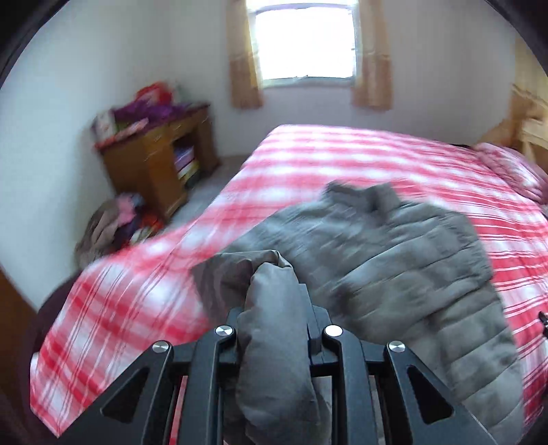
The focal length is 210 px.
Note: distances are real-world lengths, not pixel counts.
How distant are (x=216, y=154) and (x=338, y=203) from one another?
6.816ft

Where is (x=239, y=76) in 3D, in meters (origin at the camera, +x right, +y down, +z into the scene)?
(-0.344, -1.521, 1.573)

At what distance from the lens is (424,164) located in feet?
2.41

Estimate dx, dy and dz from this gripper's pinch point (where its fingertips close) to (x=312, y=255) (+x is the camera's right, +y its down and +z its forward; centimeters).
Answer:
(5.7, -0.5, 19.2)

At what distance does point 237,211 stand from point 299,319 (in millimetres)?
460

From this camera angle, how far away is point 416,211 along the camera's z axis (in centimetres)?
41.7

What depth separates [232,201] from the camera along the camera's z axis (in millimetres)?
560

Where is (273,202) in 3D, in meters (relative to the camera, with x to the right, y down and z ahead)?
(-0.005, -0.087, 0.533)

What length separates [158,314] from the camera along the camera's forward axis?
0.944 ft

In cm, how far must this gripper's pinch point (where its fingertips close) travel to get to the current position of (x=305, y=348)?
6.2

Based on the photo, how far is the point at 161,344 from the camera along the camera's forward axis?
0.212ft

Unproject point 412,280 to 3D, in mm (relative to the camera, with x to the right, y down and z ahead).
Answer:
(223, 71, 291)

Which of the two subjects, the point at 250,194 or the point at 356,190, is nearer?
the point at 356,190

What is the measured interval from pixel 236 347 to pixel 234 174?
2133mm

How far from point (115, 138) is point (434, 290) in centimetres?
175.0

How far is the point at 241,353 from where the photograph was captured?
0.07 m

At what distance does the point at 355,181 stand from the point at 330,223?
11.46 inches

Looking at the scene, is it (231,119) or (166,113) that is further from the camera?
(231,119)

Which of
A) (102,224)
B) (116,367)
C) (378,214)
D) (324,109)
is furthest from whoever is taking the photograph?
(324,109)

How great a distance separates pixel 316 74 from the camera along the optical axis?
1603 millimetres

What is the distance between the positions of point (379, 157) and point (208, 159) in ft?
5.77

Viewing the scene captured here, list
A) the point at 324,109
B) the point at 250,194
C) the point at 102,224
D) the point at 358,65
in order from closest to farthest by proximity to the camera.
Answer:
the point at 250,194
the point at 102,224
the point at 358,65
the point at 324,109

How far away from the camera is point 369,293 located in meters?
0.27

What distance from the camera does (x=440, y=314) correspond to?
22.7cm

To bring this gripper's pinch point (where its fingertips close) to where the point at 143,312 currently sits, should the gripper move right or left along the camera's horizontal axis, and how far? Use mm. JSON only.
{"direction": "left", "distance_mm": 220}

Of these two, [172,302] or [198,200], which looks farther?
[198,200]

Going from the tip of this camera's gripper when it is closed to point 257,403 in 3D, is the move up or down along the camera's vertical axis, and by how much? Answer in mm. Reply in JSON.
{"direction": "down", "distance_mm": 18}
